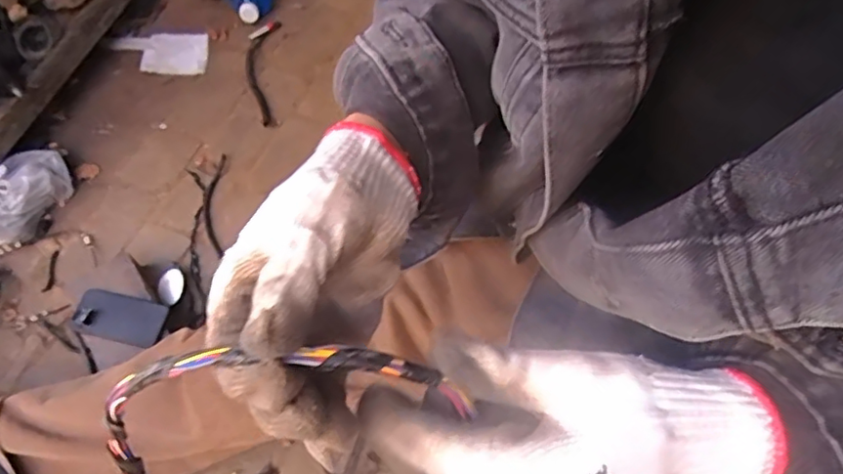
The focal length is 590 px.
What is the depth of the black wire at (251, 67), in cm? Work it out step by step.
Edge pixels: (272, 21), (264, 127)
Real size across the line of sight ≈ 22.3 cm
Size in the image = √((272 - 264)² + (127 - 21)²) = 106 px
Depth = focal length × real size / size in the image = 590 × 22.3 / 106 = 124.1 cm
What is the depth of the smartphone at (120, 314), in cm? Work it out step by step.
Edge pixels: (76, 309), (164, 329)
Real size across the line of sight ≈ 14.3 cm
Size in the image = √((164 - 76)² + (329 - 309)²) = 90 px
Depth = focal length × real size / size in the image = 590 × 14.3 / 90 = 93.7 cm
